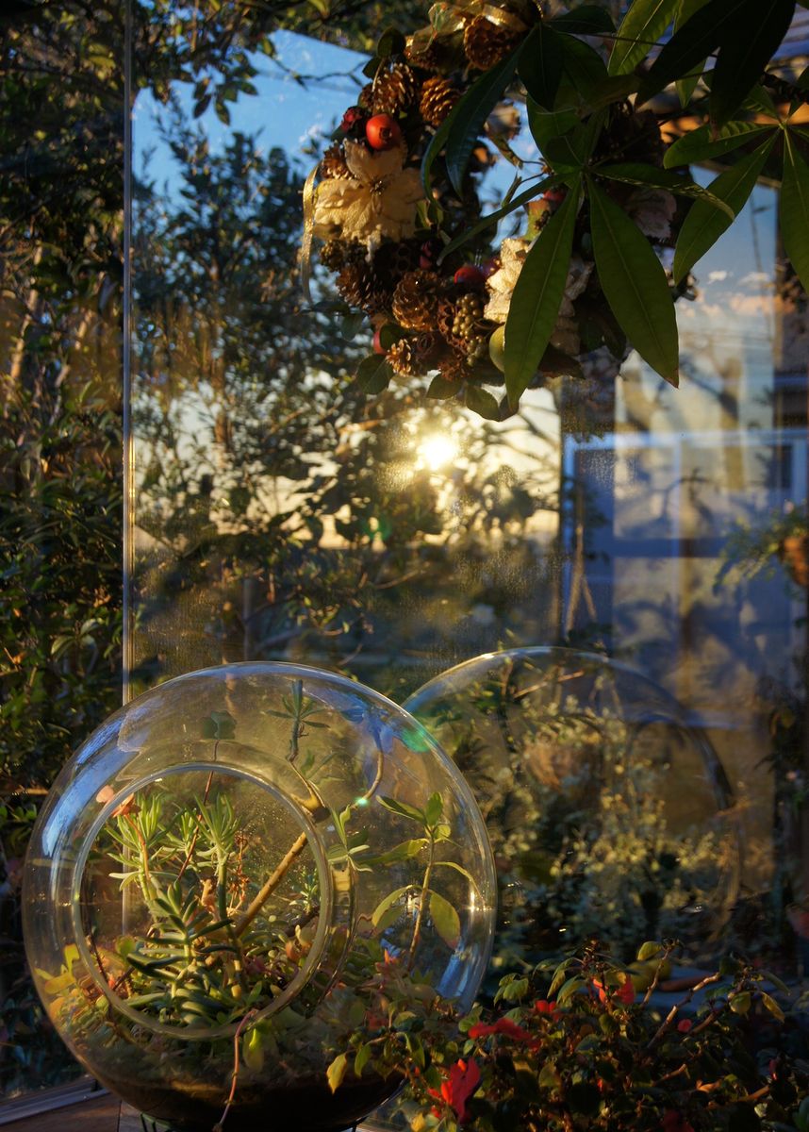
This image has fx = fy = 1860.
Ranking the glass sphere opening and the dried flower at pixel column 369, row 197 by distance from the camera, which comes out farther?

the dried flower

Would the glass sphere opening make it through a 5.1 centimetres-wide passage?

nope

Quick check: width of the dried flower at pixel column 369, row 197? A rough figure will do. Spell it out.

seven centimetres

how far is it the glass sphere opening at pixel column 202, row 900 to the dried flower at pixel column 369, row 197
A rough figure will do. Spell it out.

forty centimetres

